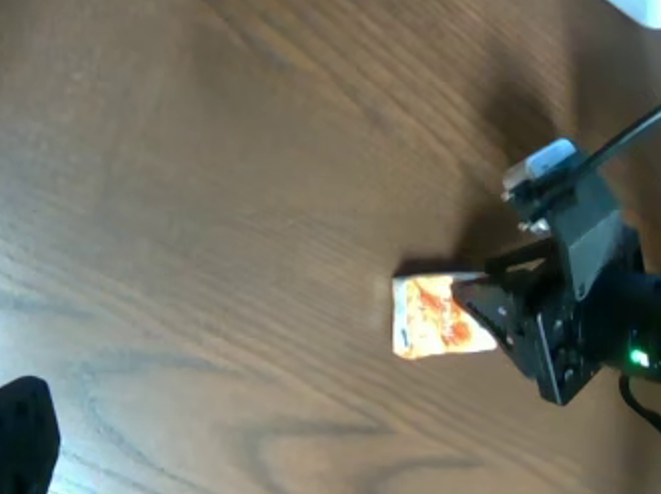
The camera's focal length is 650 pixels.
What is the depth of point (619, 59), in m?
0.527
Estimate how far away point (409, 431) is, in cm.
46.5
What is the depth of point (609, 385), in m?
0.539
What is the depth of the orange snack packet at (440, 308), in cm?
44.7
